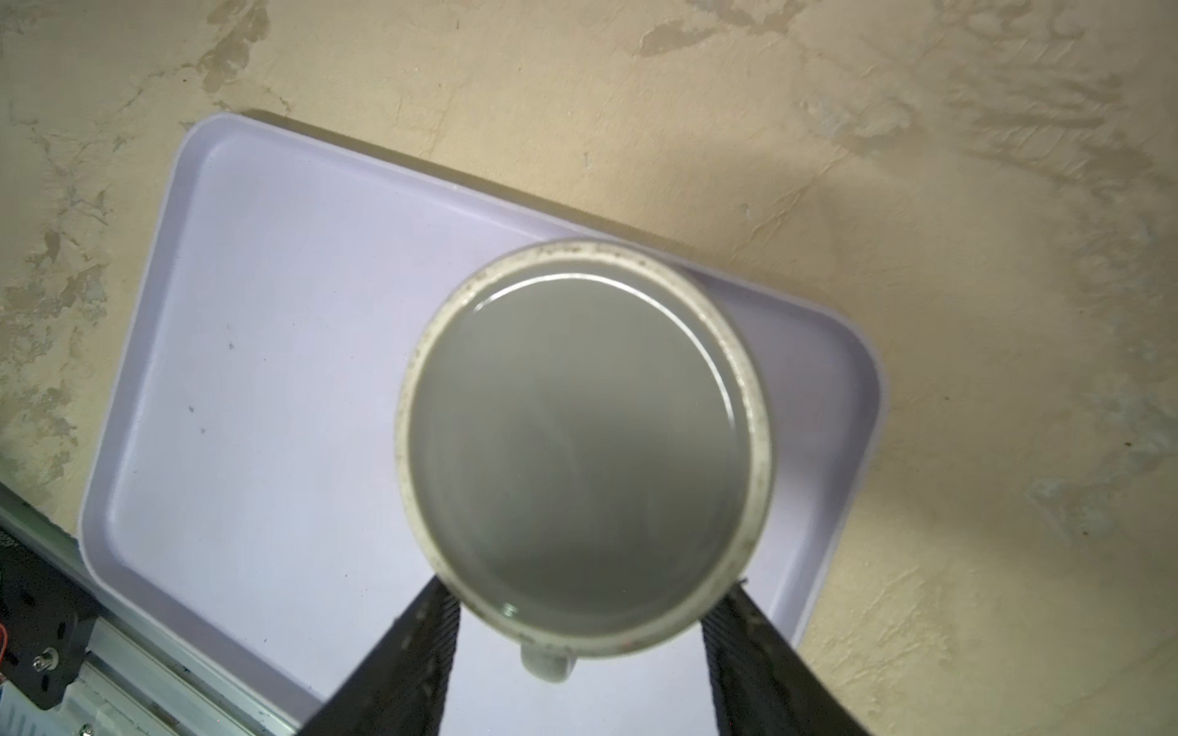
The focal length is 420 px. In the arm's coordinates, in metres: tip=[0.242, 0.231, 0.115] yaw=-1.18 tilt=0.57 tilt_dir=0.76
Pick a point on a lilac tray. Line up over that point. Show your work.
Lilac tray: at (243, 530)
Going straight down, the gripper lands at: (577, 599)
Offset right in the image: about -0.218 m
Offset up in the image: about -0.030 m, ignoring height (the point only appears above the landing spot because of the viewpoint)
Image right, in the arm's axes = (cos(yaw), sin(yaw)) = (cos(-1.18), sin(-1.18)) = (0.381, -0.925)
Image up, in the arm's axes = (-sin(yaw), cos(yaw)) = (0.925, 0.381)
Move = offset right * image right + offset up * image up = -0.218 * (0.381, -0.925) + (-0.030) * (0.925, 0.381) = (-0.111, 0.190) m
Goal = tip + move = (0.242, 0.231) + (-0.111, 0.190) = (0.131, 0.421) m
Length of the move = sqrt((-0.111)^2 + 0.190^2) = 0.220 m
Lined up already (within 0.02 m)? 0.220 >= 0.02, so no
